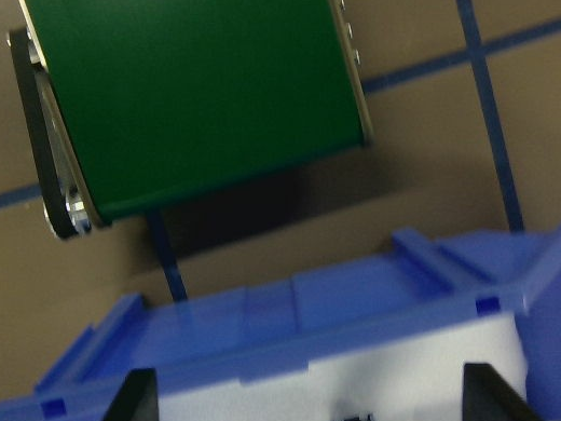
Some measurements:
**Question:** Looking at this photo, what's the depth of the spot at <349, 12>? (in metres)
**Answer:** The spot at <349, 12> sits about 0.326 m away.

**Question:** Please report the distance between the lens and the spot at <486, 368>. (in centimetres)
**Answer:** Roughly 14.1 cm from the viewpoint.

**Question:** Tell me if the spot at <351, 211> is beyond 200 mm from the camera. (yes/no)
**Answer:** Yes

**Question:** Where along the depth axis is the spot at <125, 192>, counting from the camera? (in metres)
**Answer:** Looks like 0.265 m.

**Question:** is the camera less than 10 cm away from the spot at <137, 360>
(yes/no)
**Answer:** No

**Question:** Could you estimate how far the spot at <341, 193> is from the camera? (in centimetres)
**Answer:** Looks like 34.0 cm.

